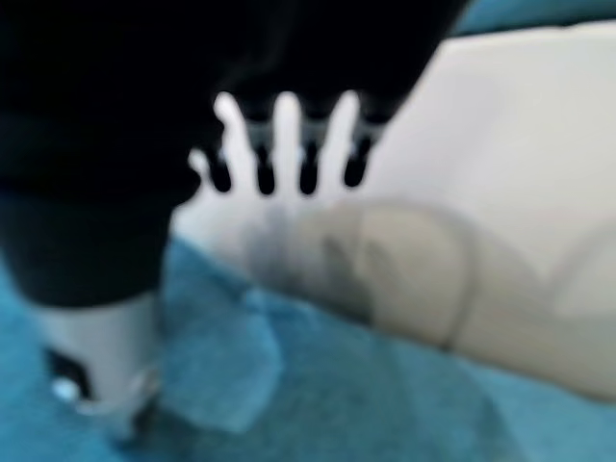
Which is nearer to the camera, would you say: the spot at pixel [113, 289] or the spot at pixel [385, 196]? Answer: the spot at pixel [113, 289]
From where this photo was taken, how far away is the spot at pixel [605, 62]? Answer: ~18.9 centimeters
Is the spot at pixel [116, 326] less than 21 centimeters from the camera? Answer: yes
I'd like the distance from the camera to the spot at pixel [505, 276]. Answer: ~25.4 centimeters
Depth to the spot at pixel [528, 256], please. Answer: ~24.1 centimeters
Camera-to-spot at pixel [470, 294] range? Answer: ~27.3 centimeters
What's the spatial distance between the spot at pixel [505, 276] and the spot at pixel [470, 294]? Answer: ~3.2 centimeters
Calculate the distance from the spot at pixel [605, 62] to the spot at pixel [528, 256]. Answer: ~13.7 centimeters
